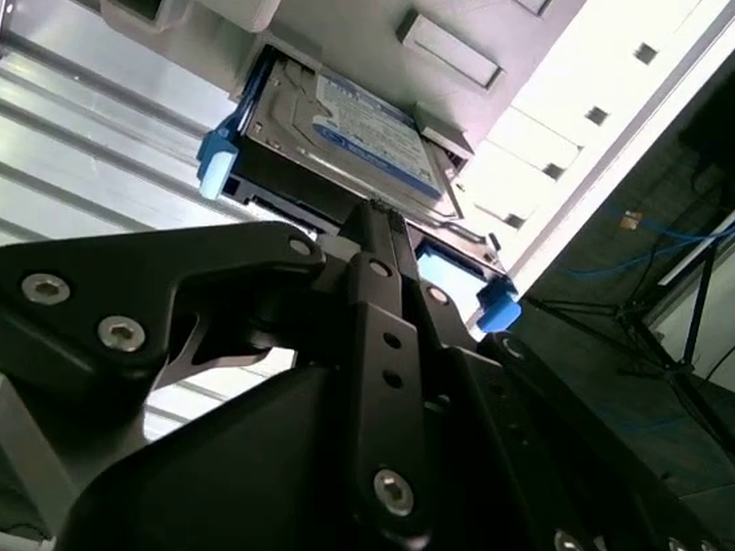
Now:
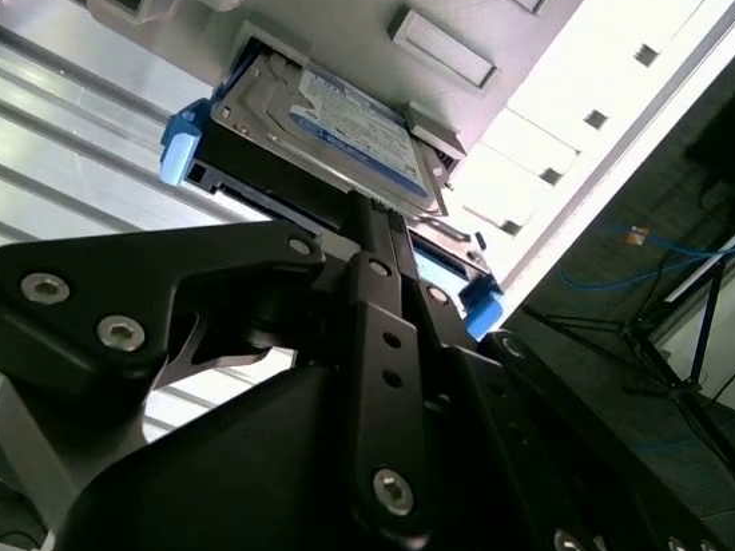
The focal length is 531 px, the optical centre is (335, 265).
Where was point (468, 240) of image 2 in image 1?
[484, 242]
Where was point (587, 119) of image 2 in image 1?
[588, 116]
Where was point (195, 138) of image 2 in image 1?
[233, 155]
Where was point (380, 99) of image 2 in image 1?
[389, 100]
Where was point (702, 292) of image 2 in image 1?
[694, 274]
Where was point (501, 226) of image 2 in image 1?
[505, 220]
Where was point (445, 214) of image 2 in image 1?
[461, 217]
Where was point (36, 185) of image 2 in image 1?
[51, 188]
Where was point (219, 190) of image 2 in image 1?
[252, 201]
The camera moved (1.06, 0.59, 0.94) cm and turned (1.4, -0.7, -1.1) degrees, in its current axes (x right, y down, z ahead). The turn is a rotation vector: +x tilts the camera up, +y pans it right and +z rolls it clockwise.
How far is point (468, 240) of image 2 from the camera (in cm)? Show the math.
Same point in image 1: (484, 242)
Lens distortion: small
With the camera's turn undone = (484, 242) rotated by (-1.4, 0.7, 1.1) degrees = (491, 258)
Shift in x = 491 - 468 = 23 px
Pixels from centre = 491 - 335 = 156 px
Depth = (focal length * move right - pixels from centre * move ahead) / shift = (531 * 1.06 - 156 * 0.94) / 23 = (562.86 - 146.64) / 23 = 416.22 / 23 = 18.1 cm
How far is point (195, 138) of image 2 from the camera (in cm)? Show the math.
Same point in image 1: (233, 155)
Lens distortion: small
With the camera's turn undone = (233, 155) rotated by (-1.4, 0.7, 1.1) degrees = (242, 167)
Shift in x = 242 - 195 = 47 px
Pixels from centre = 242 - 335 = -93 px
Depth = (focal length * move right - pixels from centre * move ahead) / shift = (531 * 1.06 - (-93) * 0.94) / 47 = (562.86 - (-87.42)) / 47 = 650.28 / 47 = 13.8 cm
